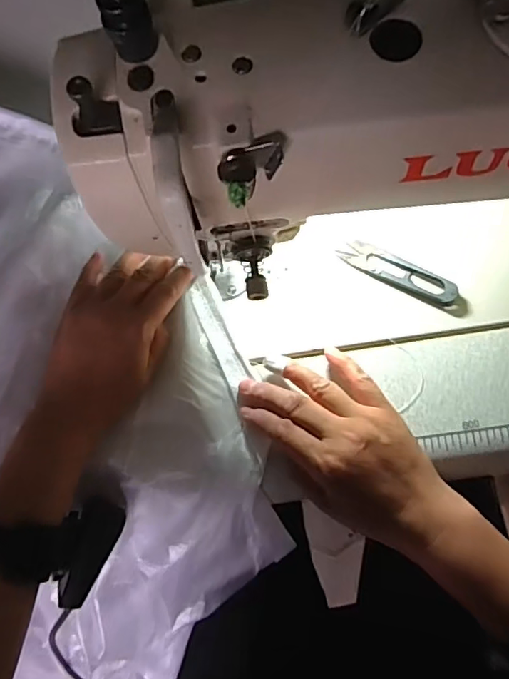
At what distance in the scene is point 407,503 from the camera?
1.185 feet

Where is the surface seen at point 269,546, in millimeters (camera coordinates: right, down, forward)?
(13, 171, 445)

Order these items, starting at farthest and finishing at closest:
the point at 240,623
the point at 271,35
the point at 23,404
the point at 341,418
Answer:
the point at 240,623 > the point at 23,404 > the point at 341,418 > the point at 271,35

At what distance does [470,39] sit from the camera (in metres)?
0.222

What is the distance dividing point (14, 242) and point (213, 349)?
7.14 inches

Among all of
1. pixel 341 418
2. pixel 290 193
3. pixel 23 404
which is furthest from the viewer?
pixel 23 404

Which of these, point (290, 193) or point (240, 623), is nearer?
point (290, 193)

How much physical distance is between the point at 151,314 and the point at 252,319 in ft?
0.265

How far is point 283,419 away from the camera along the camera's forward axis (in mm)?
380

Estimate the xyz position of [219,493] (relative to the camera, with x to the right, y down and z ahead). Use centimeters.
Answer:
(-2.6, 11.4, 39.8)

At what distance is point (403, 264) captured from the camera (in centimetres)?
42.9

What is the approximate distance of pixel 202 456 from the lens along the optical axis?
0.398m

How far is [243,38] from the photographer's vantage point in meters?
0.233

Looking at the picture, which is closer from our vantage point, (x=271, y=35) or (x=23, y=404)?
(x=271, y=35)

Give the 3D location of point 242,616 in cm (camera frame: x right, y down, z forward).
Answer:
(-1.3, 30.1, 58.6)

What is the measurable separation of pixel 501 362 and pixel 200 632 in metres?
0.396

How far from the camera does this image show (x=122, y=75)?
230 millimetres

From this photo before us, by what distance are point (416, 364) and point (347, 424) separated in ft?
0.286

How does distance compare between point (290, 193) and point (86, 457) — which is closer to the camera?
point (290, 193)

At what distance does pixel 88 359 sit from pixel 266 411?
0.133 m

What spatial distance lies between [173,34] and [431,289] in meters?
0.269

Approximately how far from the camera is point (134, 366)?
39.6cm

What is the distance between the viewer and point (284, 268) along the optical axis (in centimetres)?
43.9
